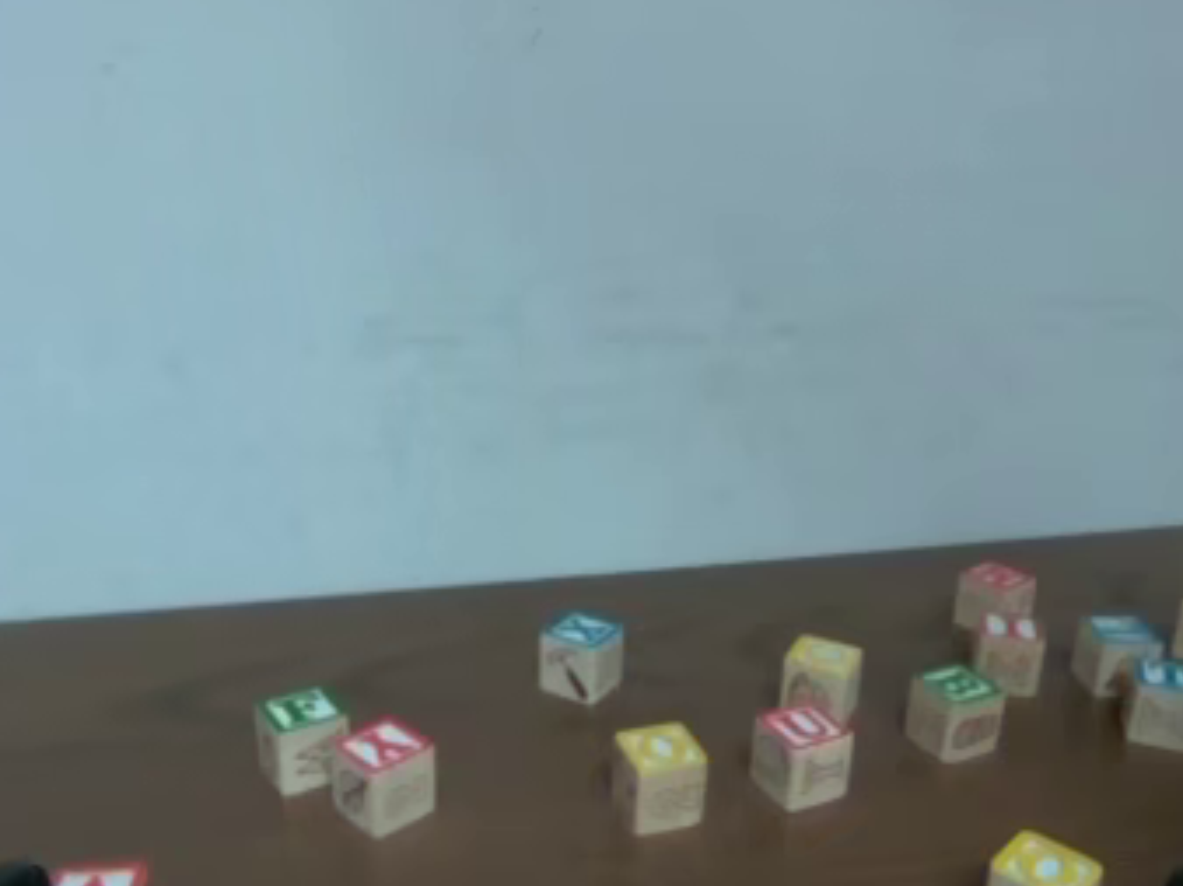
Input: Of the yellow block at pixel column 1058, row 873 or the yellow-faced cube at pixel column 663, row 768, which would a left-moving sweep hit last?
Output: the yellow-faced cube
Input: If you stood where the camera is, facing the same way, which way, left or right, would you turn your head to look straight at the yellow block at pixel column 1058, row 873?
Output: right
